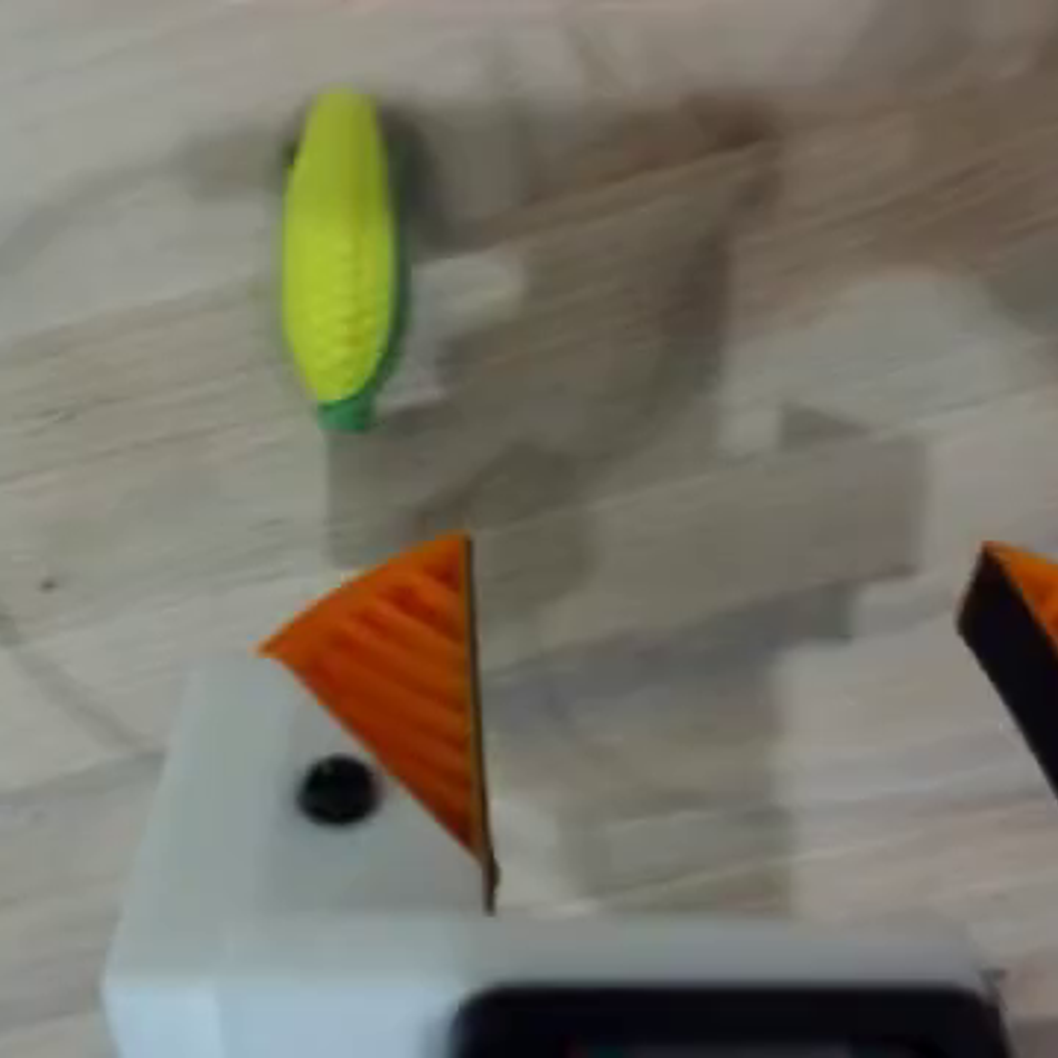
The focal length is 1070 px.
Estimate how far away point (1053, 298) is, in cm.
32.1
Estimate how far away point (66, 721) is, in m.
0.353
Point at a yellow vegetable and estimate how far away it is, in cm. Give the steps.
Position in the image: (339, 248)
Edges: (346, 89), (346, 430)
Span in the image = 430 − 89 = 341 px
Real span ≈ 9.2 cm
Depth = focal length × real span / span in the image = 1070 × 9.2 / 341 = 28.9 cm
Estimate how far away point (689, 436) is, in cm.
33.0
